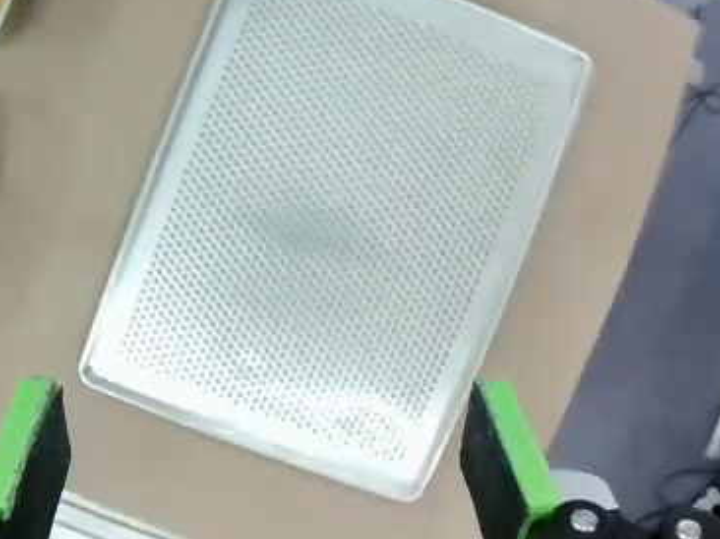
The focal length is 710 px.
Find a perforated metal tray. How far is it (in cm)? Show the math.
Pixel: (364, 142)
Edges: (158, 147), (510, 284)
Size in pixels = √((510 - 158)² + (284 - 147)²) = 378 px
Real size ≈ 30.8 cm
Depth = focal length × real size / size in pixels = 710 × 30.8 / 378 = 57.9 cm
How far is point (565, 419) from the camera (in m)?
1.448
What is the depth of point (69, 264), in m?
0.579
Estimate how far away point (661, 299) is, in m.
1.425
